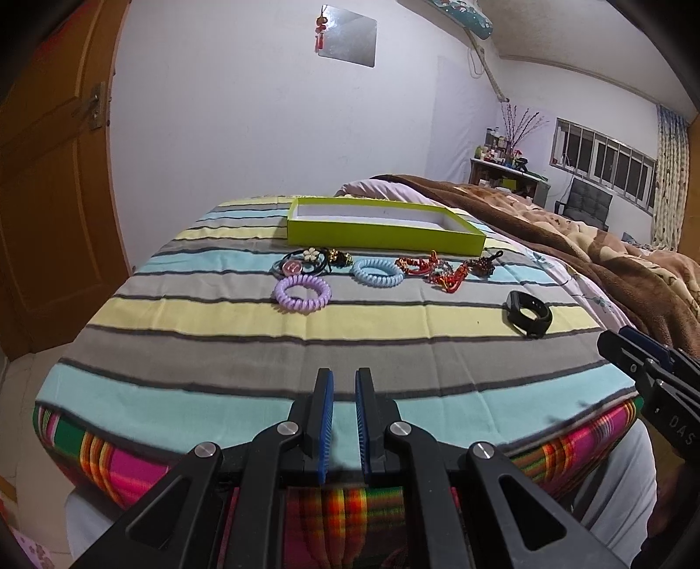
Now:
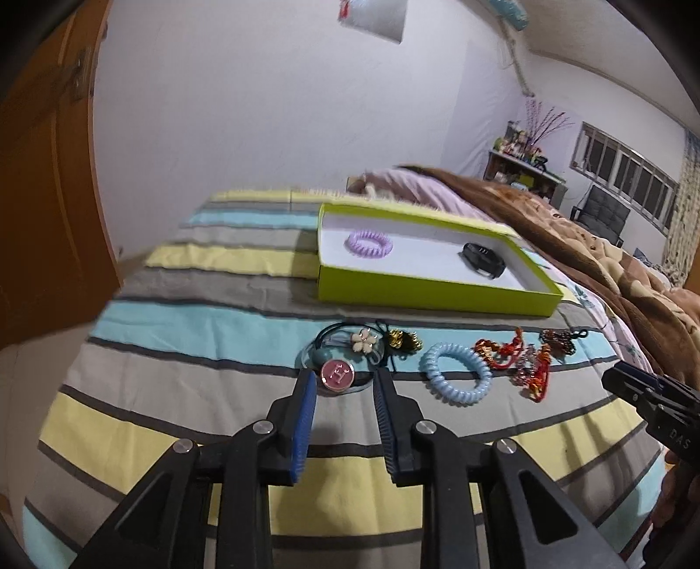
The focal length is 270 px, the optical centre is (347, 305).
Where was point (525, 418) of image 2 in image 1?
[434, 298]
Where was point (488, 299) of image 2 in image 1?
[409, 237]
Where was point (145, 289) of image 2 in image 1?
[175, 249]
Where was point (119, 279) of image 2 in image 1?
hidden
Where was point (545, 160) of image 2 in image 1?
[525, 161]
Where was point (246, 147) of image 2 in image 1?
[243, 173]
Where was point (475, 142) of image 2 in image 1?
[456, 152]
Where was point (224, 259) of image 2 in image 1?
[229, 233]
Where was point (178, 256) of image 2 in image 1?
[197, 233]
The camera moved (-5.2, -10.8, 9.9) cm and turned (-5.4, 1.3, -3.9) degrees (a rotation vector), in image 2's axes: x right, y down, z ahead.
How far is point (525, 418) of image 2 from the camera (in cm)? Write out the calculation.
Match in image 1: (434, 298)
Lens distortion: too large to triangulate
Depth by eye ≈ 15.5 cm
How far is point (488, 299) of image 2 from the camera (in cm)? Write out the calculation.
Match in image 1: (409, 237)
Lens distortion: too large to triangulate
Depth by eye ≈ 22.8 cm
